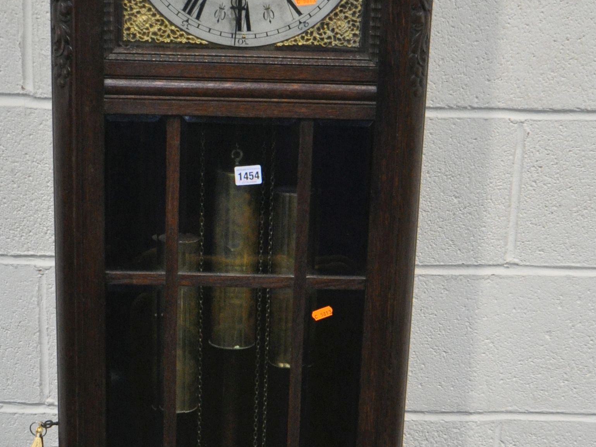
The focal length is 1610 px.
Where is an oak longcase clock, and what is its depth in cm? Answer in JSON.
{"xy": [227, 325], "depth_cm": 221.6}
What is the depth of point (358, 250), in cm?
217.1
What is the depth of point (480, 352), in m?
2.53
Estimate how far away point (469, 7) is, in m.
2.38
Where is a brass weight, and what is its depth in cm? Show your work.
Pixel: (234, 258)
Edge pixels: (232, 167), (234, 351)
Size in pixels = sqrt((234 - 232)**2 + (351 - 167)**2) = 184 px
Actual size ~ 24.9 cm
Depth = focal length * actual size / size in pixels = 1610 * 24.9 / 184 = 217.9 cm
